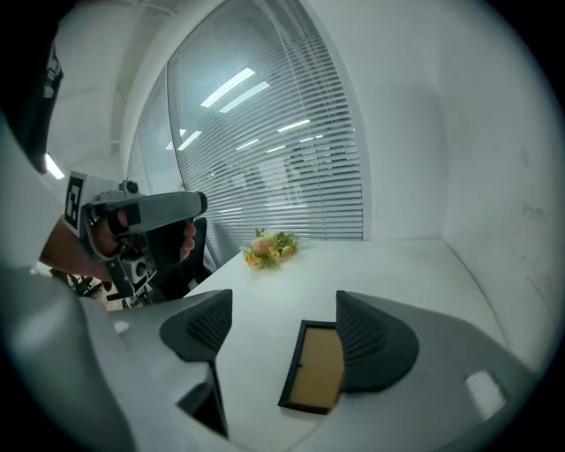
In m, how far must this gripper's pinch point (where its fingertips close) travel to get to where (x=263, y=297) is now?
0.263

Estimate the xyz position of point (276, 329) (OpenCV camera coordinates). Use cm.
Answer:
(-1.1, 21.7, 23.4)

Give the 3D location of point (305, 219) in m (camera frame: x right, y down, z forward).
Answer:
(0.101, -0.023, 0.585)

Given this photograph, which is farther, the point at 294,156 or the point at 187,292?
the point at 187,292

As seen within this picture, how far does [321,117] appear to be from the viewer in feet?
1.296

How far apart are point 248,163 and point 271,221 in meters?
0.303

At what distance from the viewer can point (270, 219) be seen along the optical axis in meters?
0.668

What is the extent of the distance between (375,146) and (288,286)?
0.505 metres

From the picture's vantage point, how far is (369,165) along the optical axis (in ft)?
1.213

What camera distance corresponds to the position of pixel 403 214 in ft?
1.213

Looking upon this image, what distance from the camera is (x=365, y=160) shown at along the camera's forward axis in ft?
1.211

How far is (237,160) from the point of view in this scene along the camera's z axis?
24.15 inches

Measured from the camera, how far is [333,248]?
471 millimetres

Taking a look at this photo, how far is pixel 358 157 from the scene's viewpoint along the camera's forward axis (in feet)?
1.257

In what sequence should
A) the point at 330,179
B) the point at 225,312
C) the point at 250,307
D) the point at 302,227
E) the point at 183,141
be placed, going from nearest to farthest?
the point at 225,312, the point at 250,307, the point at 330,179, the point at 302,227, the point at 183,141

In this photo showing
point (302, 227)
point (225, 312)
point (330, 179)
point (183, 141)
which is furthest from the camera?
point (183, 141)

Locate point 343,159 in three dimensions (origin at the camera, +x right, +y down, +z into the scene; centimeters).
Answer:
(22.1, -23.4, 42.5)

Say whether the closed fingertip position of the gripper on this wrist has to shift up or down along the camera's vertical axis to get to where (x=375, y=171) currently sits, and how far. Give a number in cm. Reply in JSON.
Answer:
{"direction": "up", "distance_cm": 22.6}

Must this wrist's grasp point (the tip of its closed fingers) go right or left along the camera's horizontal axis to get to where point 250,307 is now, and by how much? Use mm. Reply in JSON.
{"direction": "left", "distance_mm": 73}

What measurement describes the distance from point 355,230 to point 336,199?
14.7 cm

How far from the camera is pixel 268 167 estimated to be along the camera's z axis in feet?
1.838

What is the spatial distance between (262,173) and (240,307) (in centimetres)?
53.0

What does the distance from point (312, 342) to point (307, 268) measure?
0.742 feet

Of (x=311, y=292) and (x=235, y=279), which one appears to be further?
(x=235, y=279)

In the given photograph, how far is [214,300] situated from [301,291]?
0.292 metres

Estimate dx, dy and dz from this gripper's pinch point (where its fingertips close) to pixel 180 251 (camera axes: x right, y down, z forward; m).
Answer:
(-0.121, -0.020, 0.037)

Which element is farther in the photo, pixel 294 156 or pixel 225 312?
pixel 294 156
